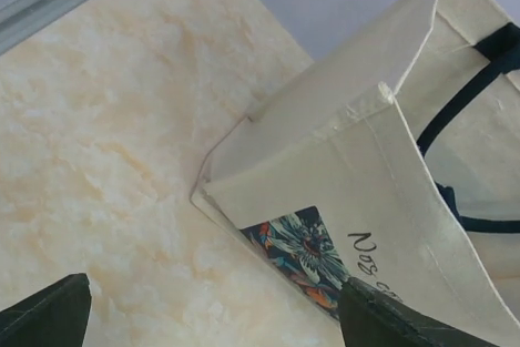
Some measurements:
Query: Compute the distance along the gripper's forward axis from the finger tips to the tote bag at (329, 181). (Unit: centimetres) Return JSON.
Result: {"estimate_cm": 13.4}
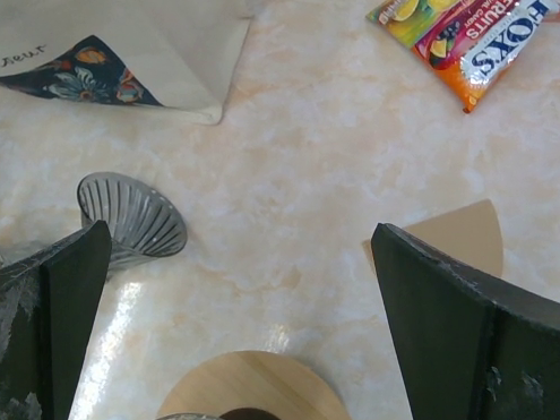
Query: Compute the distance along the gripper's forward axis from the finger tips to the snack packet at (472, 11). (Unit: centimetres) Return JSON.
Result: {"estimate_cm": 29.4}
